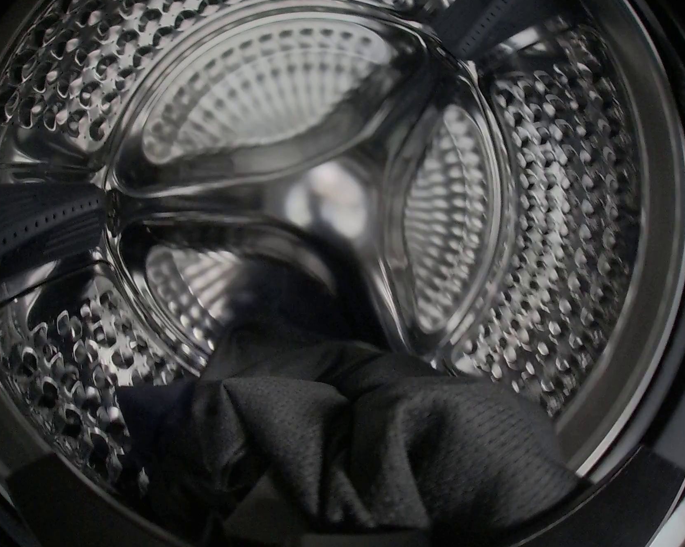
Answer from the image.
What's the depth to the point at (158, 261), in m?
0.178
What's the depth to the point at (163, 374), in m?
0.180
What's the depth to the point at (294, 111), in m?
0.153
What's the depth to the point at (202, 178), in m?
0.161
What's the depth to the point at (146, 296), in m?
0.180
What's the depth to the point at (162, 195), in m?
0.161
